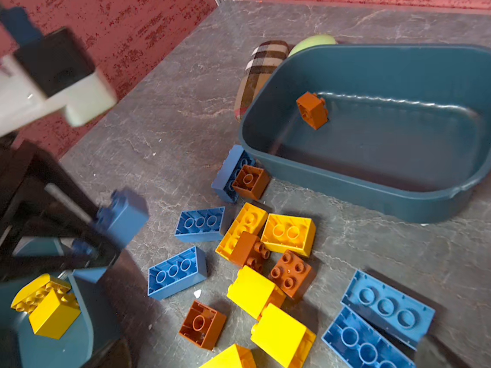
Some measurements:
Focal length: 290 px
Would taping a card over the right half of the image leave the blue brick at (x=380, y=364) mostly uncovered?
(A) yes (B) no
B
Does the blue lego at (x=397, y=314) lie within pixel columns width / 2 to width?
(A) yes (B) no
A
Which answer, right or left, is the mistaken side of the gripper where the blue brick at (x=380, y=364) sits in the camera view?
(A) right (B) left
B
